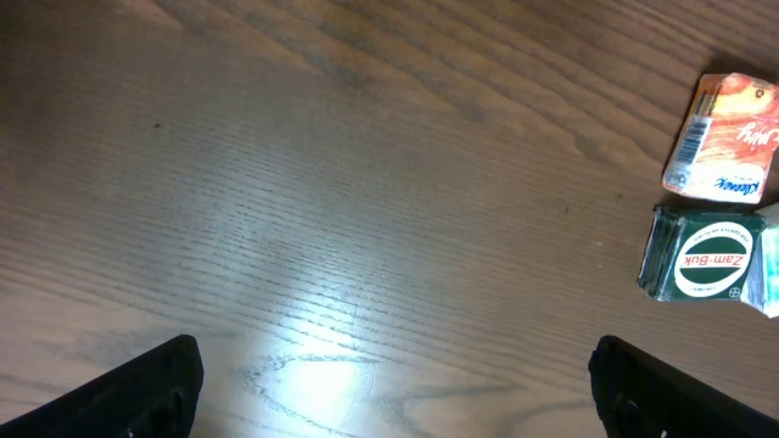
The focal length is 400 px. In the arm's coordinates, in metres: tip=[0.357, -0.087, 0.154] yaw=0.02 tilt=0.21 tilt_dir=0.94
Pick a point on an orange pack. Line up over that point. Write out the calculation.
Orange pack: at (728, 134)
Going straight down, the gripper lands at: (357, 198)
Offset right in the picture ≈ 0.219 m
Offset up in the picture ≈ 0.045 m
Picture right, in the arm's axes = (cos(yaw), sin(yaw)) = (cos(0.02), sin(0.02)) = (1.000, 0.020)
Picture up, in the arm's axes = (-sin(yaw), cos(yaw)) = (-0.020, 1.000)
Move = offset right × picture right + offset up × picture up = 0.219 × (1.000, 0.020) + 0.045 × (-0.020, 1.000) = (0.218, 0.049) m
Goal = tip + move = (0.357, -0.087) + (0.218, 0.049) = (0.575, -0.038) m
Distance to move = √(0.218² + 0.049²) = 0.223 m
Lined up to begin with (within 0.02 m)? 0.223 ≥ 0.02, so no
